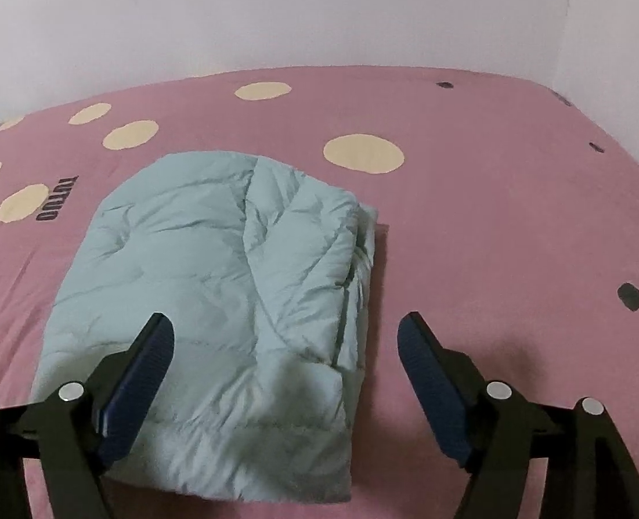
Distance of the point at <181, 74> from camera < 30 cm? no
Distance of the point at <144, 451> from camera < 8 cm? no
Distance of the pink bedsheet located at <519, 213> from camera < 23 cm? no
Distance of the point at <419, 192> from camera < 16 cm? no
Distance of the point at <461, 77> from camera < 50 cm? no
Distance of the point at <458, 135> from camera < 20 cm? no
